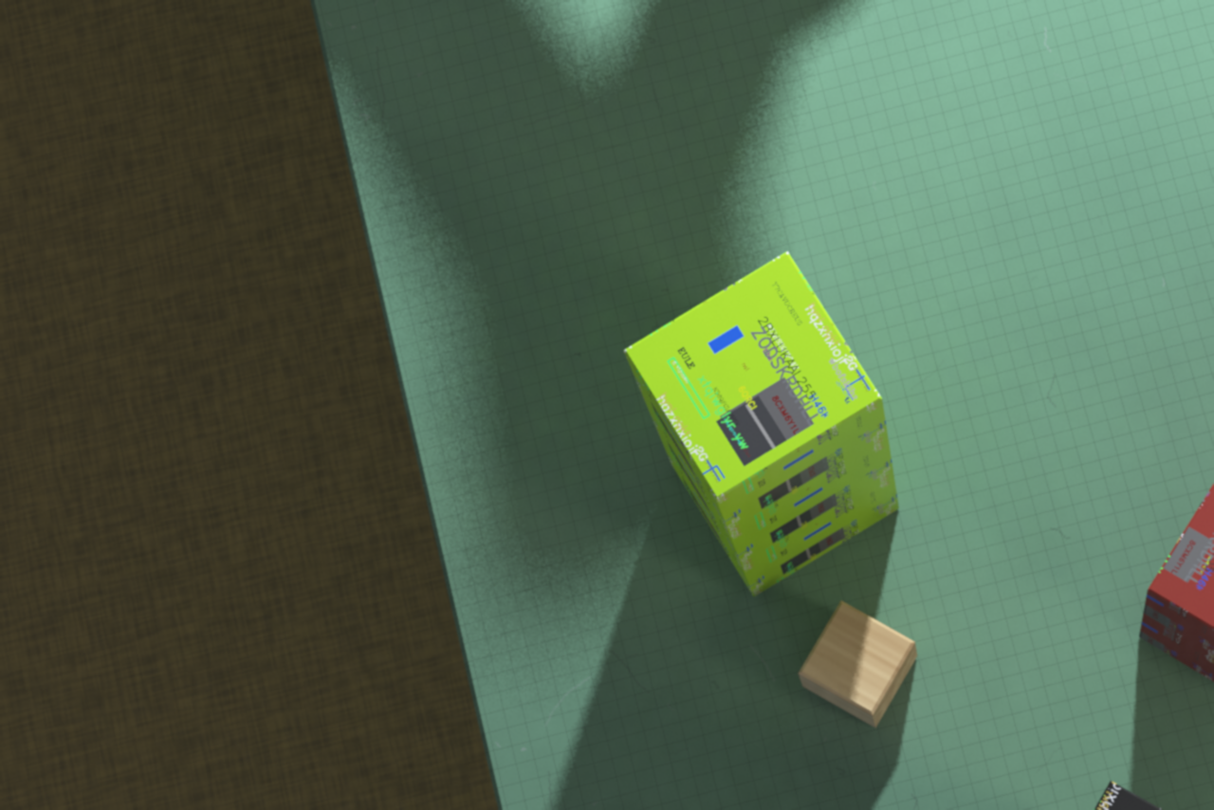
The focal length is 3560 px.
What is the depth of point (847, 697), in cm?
147.7
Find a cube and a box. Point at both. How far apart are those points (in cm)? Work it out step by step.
Cube: at (857, 664), depth ≈ 148.0 cm
Box: at (768, 422), depth ≈ 134.4 cm
Difference across the image ≈ 11.0 cm
Depth difference = 148.0 - 134.4 = 13.6 cm
Distance = √(difference across the image² + depth difference²) = √(11.0² + 13.6²) = 17.5 cm
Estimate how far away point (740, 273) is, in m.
1.56
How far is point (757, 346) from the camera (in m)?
1.35
